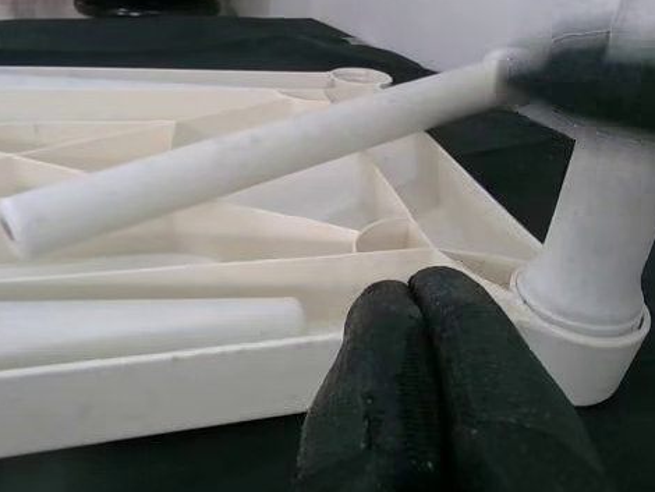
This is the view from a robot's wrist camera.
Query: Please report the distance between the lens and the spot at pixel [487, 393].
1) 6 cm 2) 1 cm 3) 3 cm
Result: 1
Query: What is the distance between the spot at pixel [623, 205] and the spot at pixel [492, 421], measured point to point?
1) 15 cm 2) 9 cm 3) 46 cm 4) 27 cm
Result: 1
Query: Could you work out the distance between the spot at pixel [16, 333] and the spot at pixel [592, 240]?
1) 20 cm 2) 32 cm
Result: 1
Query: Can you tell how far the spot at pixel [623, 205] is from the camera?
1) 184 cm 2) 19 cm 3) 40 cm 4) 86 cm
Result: 2
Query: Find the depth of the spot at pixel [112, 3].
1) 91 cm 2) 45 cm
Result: 1
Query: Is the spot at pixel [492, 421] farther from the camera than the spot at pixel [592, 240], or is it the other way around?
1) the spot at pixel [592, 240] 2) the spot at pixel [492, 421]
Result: 1
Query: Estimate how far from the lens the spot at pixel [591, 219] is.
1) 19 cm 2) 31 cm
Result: 1
